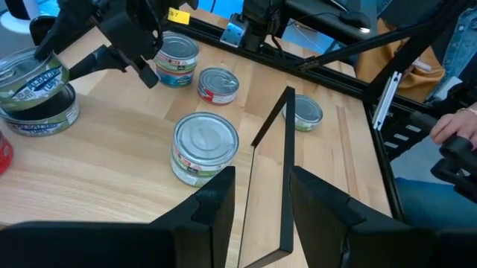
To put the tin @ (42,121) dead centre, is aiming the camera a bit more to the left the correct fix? yes
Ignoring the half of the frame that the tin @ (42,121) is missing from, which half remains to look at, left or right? left
